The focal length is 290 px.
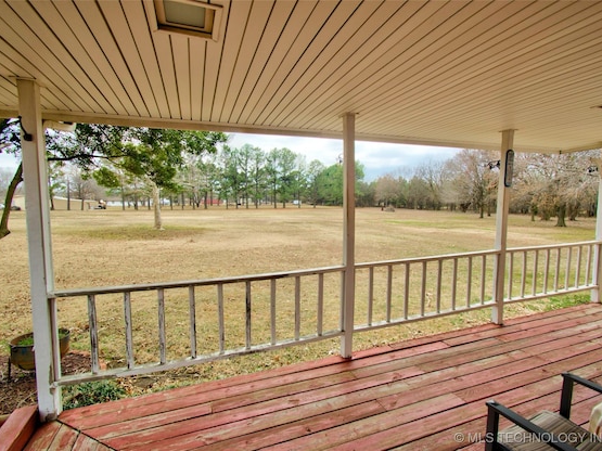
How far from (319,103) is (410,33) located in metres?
0.99

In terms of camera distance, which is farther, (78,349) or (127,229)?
(127,229)

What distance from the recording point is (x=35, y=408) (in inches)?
73.0

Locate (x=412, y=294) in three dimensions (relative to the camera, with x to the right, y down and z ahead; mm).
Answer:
(2426, 1499, 6223)

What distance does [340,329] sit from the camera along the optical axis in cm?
268

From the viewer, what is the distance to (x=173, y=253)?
8560 millimetres

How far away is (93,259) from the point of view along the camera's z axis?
749cm

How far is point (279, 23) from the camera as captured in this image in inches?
47.1

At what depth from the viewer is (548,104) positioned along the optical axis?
2277 mm

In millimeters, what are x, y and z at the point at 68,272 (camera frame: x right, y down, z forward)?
(-5416, 1100, 6609)

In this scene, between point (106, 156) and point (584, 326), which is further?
point (106, 156)

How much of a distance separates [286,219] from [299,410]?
12.2m

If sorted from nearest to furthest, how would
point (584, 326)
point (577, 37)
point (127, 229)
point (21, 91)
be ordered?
point (577, 37)
point (21, 91)
point (584, 326)
point (127, 229)

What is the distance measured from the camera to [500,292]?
3367mm

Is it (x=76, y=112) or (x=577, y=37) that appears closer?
(x=577, y=37)

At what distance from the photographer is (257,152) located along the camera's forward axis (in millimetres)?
13572

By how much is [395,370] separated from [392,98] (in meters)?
2.23

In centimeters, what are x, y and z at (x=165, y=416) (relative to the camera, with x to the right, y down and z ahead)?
(-92, 130, 193)

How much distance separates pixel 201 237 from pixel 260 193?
4.34 meters

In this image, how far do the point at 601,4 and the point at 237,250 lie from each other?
8.74 metres

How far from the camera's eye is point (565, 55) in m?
1.51

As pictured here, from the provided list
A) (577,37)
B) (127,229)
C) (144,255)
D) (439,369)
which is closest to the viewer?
(577,37)

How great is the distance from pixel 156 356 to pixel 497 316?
434 cm
